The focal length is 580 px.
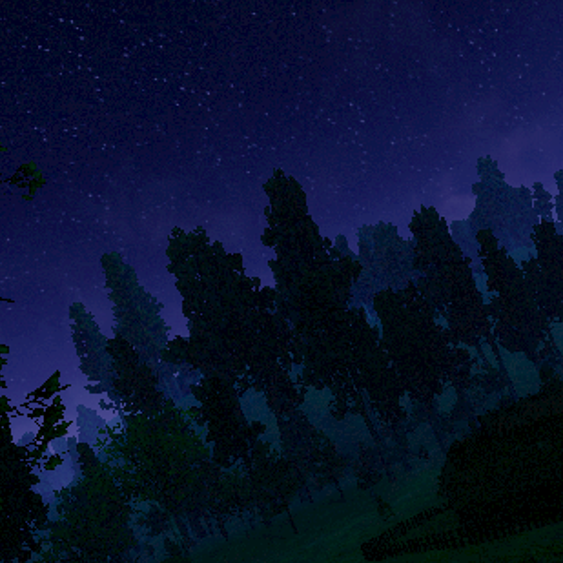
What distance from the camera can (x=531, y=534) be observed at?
118ft

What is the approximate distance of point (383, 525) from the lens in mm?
65269

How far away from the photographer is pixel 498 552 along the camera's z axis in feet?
114

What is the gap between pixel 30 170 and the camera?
16.8 metres
